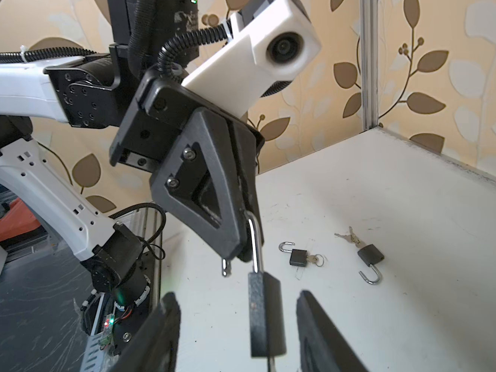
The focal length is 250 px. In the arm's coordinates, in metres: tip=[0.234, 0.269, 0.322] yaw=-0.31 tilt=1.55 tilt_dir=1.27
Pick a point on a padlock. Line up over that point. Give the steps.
Padlock: pixel (268, 344)
Spot straight below the gripper: (242, 324)
Gap right in the picture ≈ 0.009 m
Gap up in the picture ≈ -0.006 m
Picture right, in the arm's axes = (cos(yaw), sin(yaw)) = (cos(-0.31), sin(-0.31)) = (0.952, -0.305)
Picture up, in the arm's axes = (-sin(yaw), cos(yaw)) = (0.305, 0.952)
Move = gap right × picture right + gap up × picture up = 0.009 × (0.952, -0.305) + (-0.006) × (0.305, 0.952) = (0.007, -0.008) m
Goal = tip + move = (0.234, 0.269) + (0.007, -0.008) = (0.241, 0.261) m
Distance to move = √(0.007² + (-0.008)²) = 0.011 m
Lined up already (within 0.02 m)? 0.011 < 0.02, so yes
